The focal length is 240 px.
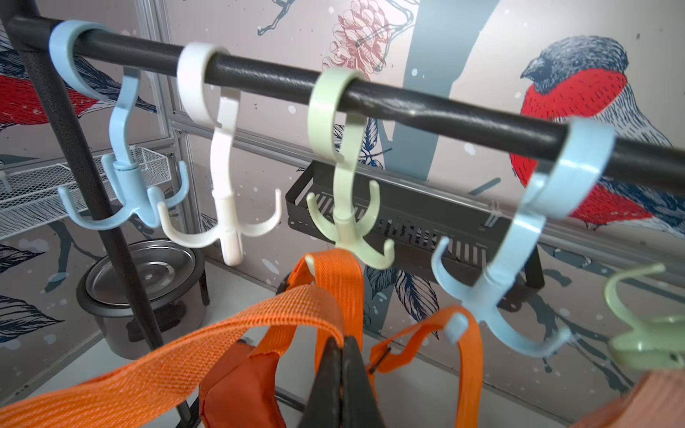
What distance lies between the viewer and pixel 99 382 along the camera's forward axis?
0.328ft

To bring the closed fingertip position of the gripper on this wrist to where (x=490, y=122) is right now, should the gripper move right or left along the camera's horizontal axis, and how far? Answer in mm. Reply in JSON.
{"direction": "right", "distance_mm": 63}

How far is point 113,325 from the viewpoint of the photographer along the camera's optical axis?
1.431ft

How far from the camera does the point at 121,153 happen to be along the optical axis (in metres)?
0.181

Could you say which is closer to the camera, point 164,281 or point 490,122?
point 490,122

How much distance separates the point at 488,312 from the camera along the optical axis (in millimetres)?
153

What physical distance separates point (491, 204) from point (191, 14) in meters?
0.689

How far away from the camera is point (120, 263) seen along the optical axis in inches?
9.85

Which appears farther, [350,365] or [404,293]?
[404,293]

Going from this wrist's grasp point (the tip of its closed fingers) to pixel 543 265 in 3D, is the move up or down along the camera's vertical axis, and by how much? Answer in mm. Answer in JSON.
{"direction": "down", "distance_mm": 47}

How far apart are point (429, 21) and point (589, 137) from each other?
399 millimetres

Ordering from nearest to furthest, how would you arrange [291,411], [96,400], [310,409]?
1. [310,409]
2. [96,400]
3. [291,411]

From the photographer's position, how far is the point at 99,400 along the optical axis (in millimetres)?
100

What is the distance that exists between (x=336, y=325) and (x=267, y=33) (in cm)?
54.6

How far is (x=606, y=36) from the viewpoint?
0.326 m

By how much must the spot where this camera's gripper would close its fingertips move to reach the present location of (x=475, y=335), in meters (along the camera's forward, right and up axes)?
(0.054, 0.083, -0.021)

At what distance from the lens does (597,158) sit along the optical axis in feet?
0.284

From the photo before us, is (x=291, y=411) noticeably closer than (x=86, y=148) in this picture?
No

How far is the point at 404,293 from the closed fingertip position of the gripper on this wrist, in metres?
0.560

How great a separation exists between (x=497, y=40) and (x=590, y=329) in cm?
54.7

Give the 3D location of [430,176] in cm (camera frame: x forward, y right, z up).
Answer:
(47.7, 18.0, 6.6)

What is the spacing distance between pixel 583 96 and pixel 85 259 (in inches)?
38.62

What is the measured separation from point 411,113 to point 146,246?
2.173 feet

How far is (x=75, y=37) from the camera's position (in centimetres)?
13.9

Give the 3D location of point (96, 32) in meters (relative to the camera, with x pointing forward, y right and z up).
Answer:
(0.142, -0.145, 0.099)

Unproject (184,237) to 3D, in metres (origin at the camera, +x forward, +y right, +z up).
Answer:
(0.178, -0.116, -0.018)

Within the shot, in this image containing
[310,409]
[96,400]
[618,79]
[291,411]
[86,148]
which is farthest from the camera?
[291,411]
